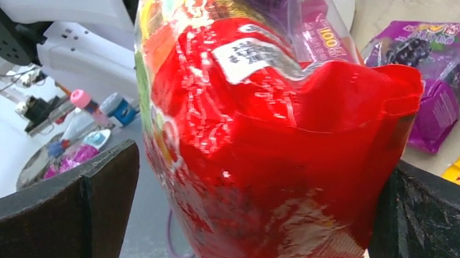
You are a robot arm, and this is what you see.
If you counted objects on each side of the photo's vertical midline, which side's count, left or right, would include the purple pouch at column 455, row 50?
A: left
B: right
B
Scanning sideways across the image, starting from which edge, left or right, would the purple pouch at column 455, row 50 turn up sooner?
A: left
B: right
B
